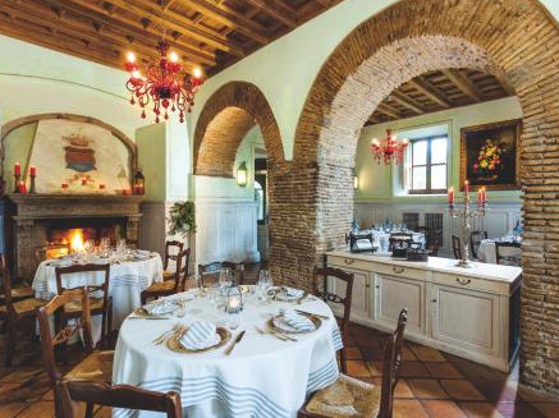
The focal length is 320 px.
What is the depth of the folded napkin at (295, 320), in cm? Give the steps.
Edge pixels: (280, 313), (314, 331)
Physical size across the line of sight ≈ 22.3 cm
Apparent size = sqrt((314 - 280)^2 + (331 - 313)^2) = 38 px
Depth = focal length * physical size / apparent size = 320 * 22.3 / 38 = 187.8 cm
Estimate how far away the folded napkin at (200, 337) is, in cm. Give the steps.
Edge pixels: (179, 338), (220, 338)
Physical size across the line of sight ≈ 21.7 cm
Apparent size = 220 - 179 = 41 px
Depth = focal length * physical size / apparent size = 320 * 21.7 / 41 = 169.4 cm
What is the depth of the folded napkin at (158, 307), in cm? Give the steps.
Edge pixels: (144, 310), (178, 304)
Physical size across the line of sight ≈ 23.4 cm
Apparent size = sqrt((178 - 144)^2 + (310 - 304)^2) = 35 px
Depth = focal length * physical size / apparent size = 320 * 23.4 / 35 = 213.9 cm
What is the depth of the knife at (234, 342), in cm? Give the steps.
Edge pixels: (245, 330), (226, 354)
Physical size across the line of sight ≈ 16.3 cm
Apparent size = sqrt((245 - 226)^2 + (354 - 330)^2) = 31 px
Depth = focal length * physical size / apparent size = 320 * 16.3 / 31 = 168.3 cm
